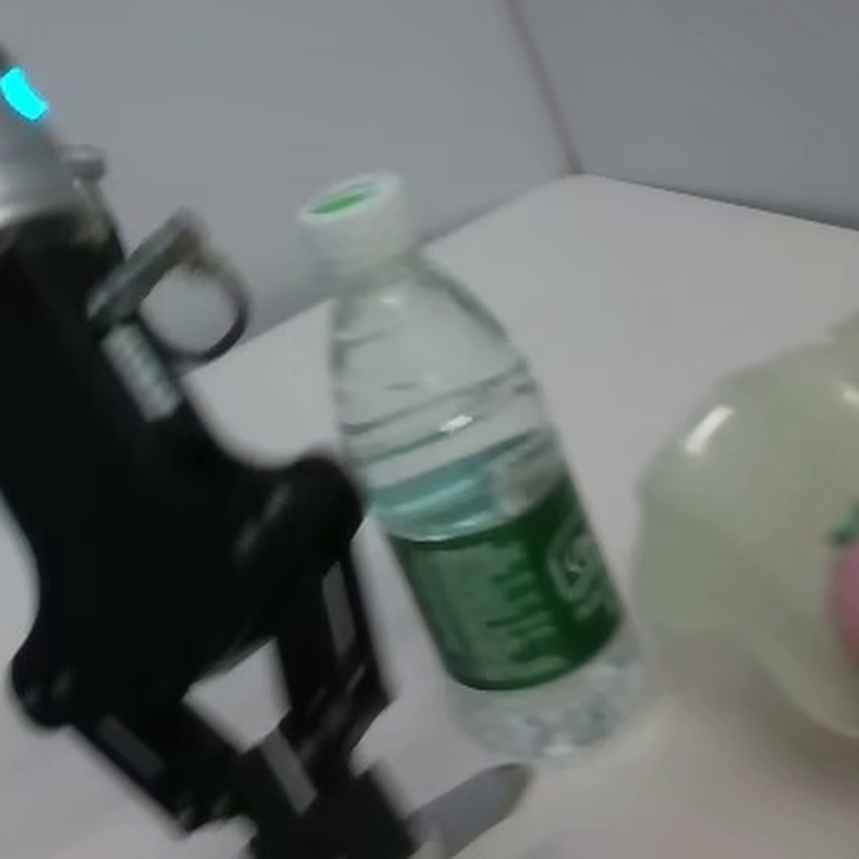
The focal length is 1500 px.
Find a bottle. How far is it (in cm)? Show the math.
Pixel: (453, 455)
Opposite edges: (332, 188), (588, 743)
Span in pixels = √((588 - 332)² + (743 - 188)²) = 611 px
Real span ≈ 18.2 cm
Distance = focal length × real span / span in pixels = 1500 × 18.2 / 611 = 44.7 cm
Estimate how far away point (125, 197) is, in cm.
85.8
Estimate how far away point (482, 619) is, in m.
0.432
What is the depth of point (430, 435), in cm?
42.0
